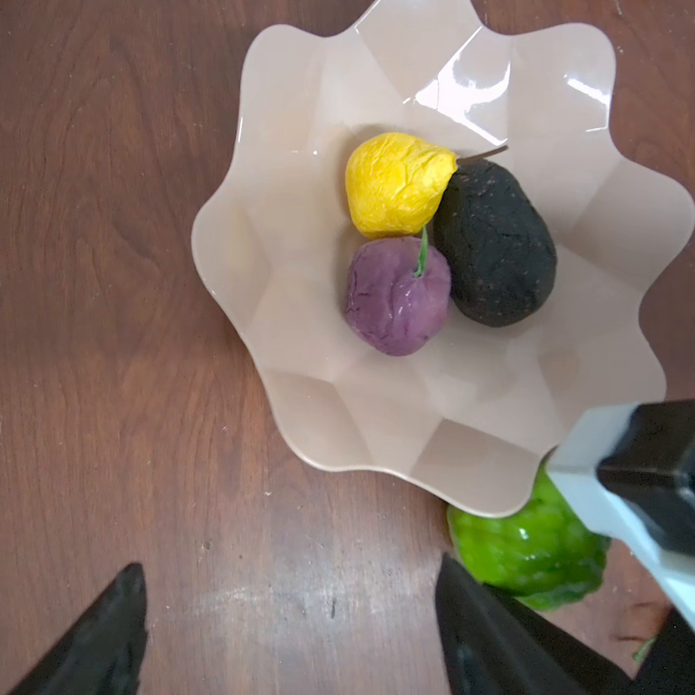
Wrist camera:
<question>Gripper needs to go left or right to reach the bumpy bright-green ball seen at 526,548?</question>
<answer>The side of the gripper that the bumpy bright-green ball seen at 526,548 is on is the right.</answer>
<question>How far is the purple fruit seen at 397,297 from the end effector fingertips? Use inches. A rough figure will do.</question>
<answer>The purple fruit seen at 397,297 lies roughly 6 inches from the fingertips.</answer>
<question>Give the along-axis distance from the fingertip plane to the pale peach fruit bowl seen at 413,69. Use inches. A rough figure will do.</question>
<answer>Projected onto the approach axis, the distance from the fingertips to the pale peach fruit bowl seen at 413,69 comes to 8 inches.</answer>
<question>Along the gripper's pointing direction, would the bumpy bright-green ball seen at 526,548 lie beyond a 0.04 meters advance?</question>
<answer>yes</answer>
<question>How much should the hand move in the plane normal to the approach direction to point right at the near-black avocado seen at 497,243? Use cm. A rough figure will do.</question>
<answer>The in-plane displacement from the gripper axis to the near-black avocado seen at 497,243 amounts to 11 centimeters right and 4 centimeters up.</answer>
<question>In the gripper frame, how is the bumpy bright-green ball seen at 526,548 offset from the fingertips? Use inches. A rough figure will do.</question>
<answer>In the end effector's own frame, reaching the bumpy bright-green ball seen at 526,548 takes a move of 4 inches right, 3 inches down and 3 inches forward.</answer>
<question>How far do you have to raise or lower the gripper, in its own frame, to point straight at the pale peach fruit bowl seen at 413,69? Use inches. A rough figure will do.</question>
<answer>The up/down move of the end effector in its own frame that lines it up with the pale peach fruit bowl seen at 413,69 is 5 inches up.</answer>
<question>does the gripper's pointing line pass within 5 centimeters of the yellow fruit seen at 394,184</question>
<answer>no</answer>
